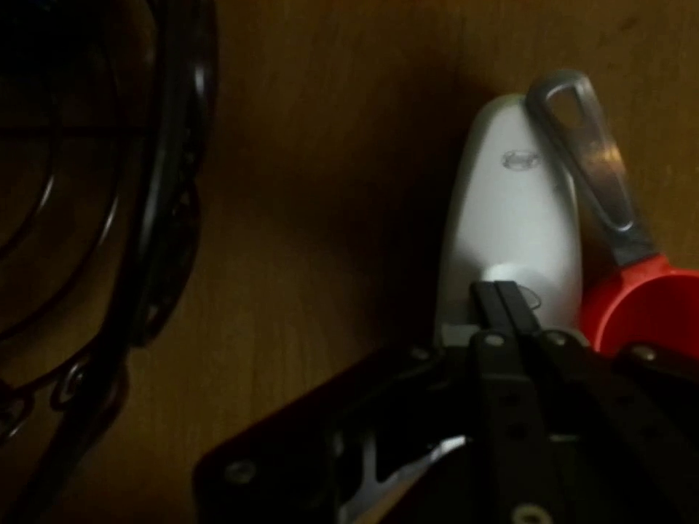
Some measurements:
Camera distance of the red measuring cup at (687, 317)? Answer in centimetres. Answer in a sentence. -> I'd say 17.2 cm.
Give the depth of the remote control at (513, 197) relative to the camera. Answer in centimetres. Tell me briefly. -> 17.2 cm, roughly.
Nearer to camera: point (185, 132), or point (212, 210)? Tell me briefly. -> Should be point (185, 132).
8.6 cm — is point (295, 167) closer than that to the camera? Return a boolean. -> false
